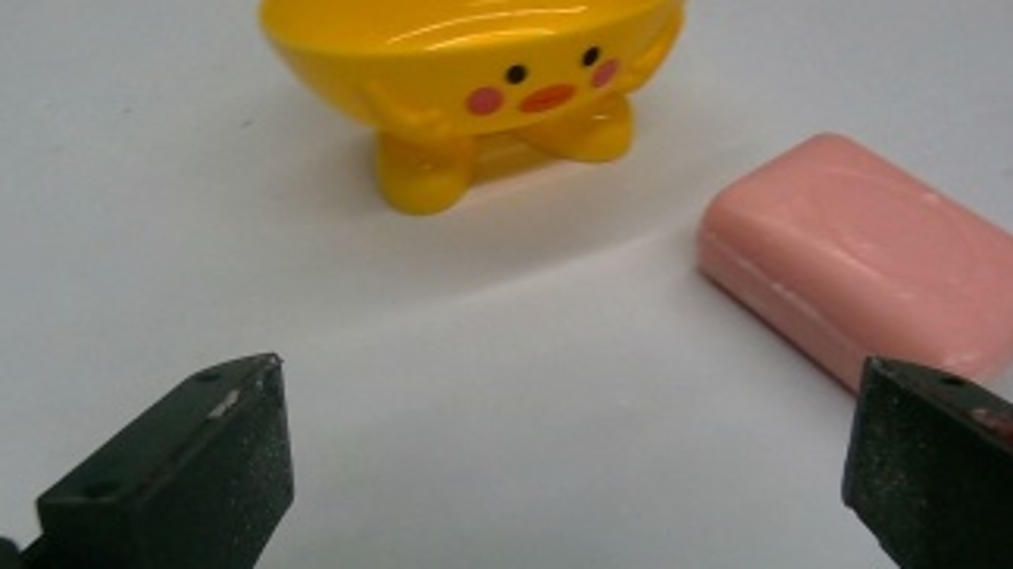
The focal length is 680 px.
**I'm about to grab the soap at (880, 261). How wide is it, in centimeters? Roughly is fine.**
about 5 centimeters

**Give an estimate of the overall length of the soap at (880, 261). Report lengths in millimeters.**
about 77 millimeters

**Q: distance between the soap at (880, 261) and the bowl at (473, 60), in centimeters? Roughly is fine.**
about 11 centimeters

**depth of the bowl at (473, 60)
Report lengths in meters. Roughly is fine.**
about 0.16 meters

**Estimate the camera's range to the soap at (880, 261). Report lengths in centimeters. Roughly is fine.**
about 16 centimeters

